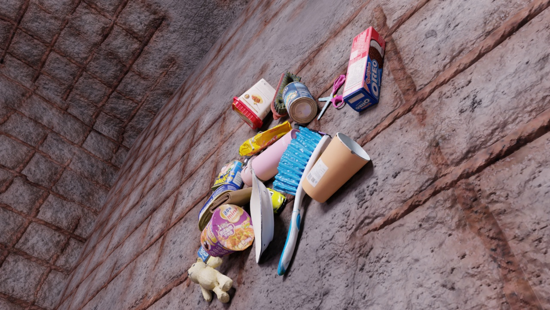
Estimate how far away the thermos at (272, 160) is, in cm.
97.9
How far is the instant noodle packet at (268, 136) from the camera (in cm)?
104.2
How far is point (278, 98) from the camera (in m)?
1.124
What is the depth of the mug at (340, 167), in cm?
74.3
